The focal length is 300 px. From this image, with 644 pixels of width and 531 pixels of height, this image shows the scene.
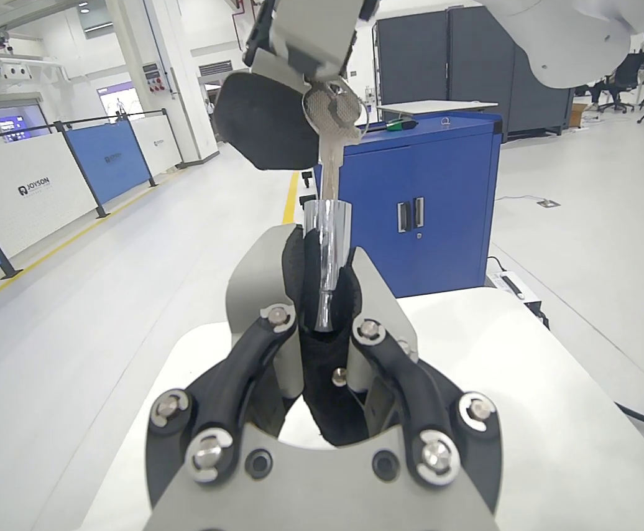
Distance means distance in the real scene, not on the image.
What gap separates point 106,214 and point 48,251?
3.179ft

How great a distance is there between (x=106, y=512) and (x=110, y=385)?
1230 mm

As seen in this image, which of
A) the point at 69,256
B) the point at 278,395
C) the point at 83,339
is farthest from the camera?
the point at 69,256

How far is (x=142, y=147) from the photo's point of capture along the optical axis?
462.7 centimetres

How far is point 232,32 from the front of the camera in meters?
5.90

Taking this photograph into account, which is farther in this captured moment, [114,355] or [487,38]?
[487,38]

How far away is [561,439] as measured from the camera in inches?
11.78

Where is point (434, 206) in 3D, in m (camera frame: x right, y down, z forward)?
(0.396, -0.209, 1.033)

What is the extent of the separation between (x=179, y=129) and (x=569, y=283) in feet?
19.93

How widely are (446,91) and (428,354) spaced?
4.35 meters

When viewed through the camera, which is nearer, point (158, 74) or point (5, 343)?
point (5, 343)

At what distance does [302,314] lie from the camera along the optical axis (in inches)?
4.16

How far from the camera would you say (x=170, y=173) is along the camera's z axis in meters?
5.59

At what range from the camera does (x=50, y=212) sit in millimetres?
2952

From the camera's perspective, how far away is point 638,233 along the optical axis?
1.69 m

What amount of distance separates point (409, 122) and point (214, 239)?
1960mm

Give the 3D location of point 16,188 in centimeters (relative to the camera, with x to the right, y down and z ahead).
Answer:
(-286.8, -72.1, 260.3)

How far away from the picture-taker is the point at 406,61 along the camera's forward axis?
3.60 meters

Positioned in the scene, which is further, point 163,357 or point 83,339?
point 83,339

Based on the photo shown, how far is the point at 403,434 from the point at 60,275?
3.17 meters

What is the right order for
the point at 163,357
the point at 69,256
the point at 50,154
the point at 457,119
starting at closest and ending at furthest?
1. the point at 457,119
2. the point at 163,357
3. the point at 69,256
4. the point at 50,154

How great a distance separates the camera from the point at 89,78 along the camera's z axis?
16.677ft

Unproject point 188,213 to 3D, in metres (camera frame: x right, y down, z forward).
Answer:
(-1.484, -0.577, 3.283)
